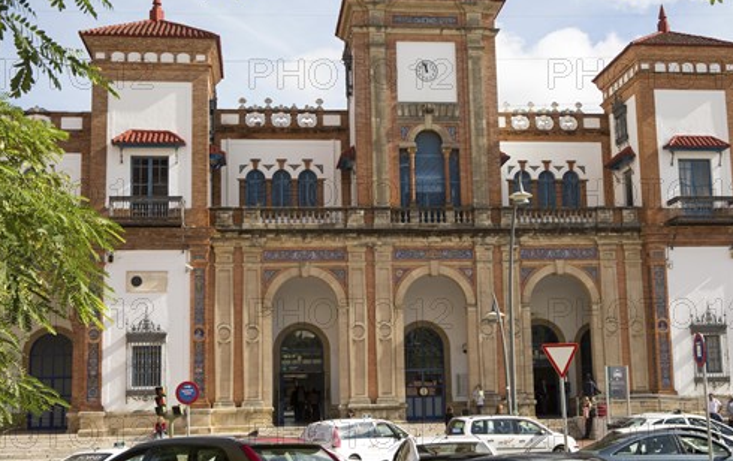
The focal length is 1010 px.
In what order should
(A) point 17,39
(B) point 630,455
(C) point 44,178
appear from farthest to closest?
(B) point 630,455 > (C) point 44,178 > (A) point 17,39

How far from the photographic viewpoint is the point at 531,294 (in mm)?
40117

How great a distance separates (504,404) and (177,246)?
13213mm

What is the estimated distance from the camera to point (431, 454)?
2011 cm

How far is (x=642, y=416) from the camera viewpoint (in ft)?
90.8

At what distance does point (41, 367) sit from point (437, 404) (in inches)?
598

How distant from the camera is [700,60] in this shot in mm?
40431

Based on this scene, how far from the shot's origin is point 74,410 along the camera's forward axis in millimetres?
35567

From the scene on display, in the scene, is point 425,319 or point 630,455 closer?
point 630,455

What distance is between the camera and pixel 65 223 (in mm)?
11711

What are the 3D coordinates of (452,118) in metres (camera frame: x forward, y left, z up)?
(39.59, -3.37, 4.36)

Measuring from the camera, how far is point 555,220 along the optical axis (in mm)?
39152

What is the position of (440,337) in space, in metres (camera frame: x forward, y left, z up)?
(40.02, -2.92, -4.22)

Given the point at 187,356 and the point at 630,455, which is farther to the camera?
the point at 187,356

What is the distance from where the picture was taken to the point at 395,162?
38892 millimetres

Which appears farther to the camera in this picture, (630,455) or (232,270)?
(232,270)

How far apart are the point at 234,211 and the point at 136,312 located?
510 centimetres

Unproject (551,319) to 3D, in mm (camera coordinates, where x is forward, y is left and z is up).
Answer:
(41073, -7506, -3616)

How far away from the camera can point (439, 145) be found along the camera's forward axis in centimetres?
3949

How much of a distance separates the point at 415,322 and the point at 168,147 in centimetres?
1164

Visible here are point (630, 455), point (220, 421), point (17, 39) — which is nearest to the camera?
point (17, 39)

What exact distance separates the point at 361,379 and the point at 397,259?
466 cm

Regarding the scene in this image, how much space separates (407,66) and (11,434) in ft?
64.9
